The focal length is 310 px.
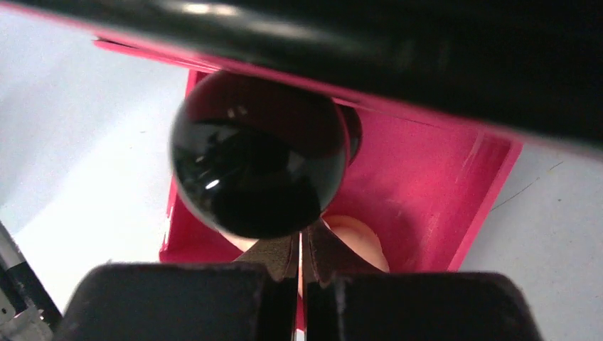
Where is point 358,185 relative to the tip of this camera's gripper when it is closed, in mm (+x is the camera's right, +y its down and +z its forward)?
(36, -7, 45)

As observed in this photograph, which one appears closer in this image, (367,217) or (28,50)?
(367,217)

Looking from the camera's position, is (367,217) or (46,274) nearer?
(367,217)

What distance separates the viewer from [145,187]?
24.3 centimetres

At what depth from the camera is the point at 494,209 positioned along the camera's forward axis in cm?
18.8

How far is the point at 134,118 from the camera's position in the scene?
234mm

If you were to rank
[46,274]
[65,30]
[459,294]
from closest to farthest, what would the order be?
[459,294] → [65,30] → [46,274]

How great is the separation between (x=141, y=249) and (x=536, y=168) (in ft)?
0.959

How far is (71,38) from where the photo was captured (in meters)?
0.234

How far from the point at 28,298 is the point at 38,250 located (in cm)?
5.7

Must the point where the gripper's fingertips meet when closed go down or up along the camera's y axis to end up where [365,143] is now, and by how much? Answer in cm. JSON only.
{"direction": "up", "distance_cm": 3.3}

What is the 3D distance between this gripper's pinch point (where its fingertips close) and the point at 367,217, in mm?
65

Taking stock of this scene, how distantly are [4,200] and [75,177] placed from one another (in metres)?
0.090

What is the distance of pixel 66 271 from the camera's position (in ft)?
0.923

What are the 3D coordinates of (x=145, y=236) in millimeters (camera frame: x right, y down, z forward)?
(-132, 55, 252)

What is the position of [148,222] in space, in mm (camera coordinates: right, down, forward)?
(-127, 43, 249)

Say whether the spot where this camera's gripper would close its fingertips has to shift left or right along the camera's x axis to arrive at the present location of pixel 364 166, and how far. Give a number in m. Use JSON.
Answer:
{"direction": "right", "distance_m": 0.039}

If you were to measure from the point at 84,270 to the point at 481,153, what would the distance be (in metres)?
0.333

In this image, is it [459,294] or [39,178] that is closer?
[459,294]

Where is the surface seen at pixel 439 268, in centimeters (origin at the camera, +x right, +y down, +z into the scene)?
(7.7, 5.6, 17.2)

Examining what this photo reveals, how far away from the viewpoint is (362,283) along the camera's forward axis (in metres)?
0.033

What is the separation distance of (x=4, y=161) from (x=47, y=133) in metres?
0.061

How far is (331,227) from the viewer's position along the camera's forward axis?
0.594 ft

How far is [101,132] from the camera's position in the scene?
24.3cm

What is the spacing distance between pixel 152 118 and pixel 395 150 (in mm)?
177

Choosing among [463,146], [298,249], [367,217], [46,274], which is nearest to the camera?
[298,249]

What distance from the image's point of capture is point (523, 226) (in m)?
0.186
